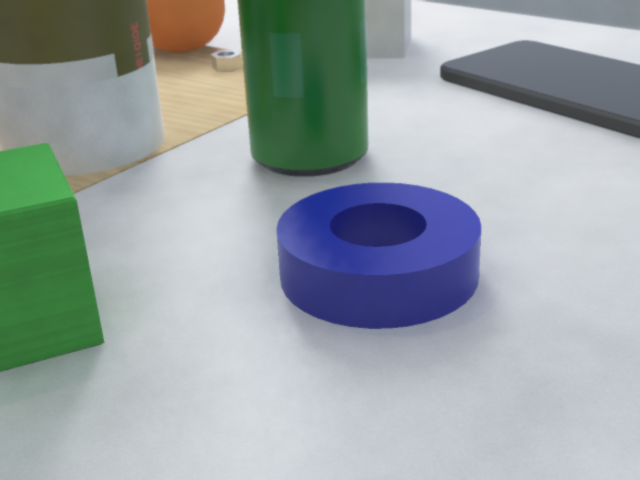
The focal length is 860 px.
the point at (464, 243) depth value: 26.8 cm
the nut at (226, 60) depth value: 50.6 cm
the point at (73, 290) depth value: 24.9 cm
